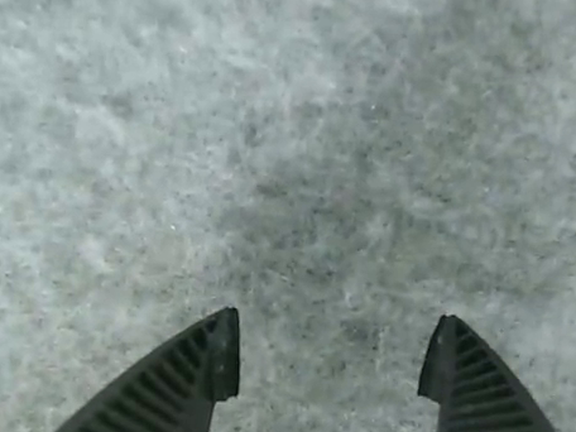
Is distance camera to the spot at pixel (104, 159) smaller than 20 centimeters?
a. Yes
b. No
a.
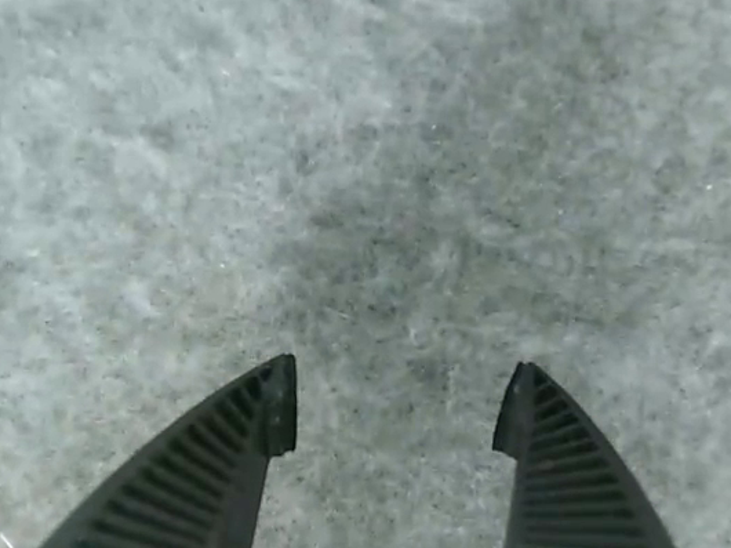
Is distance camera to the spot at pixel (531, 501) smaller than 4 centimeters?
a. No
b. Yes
a.
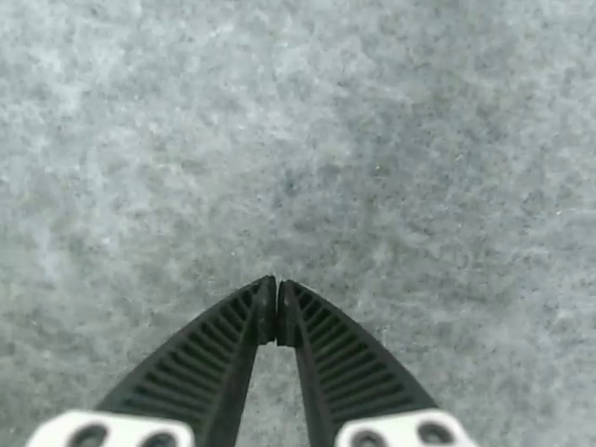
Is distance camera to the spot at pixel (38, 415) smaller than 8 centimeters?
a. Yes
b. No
b.
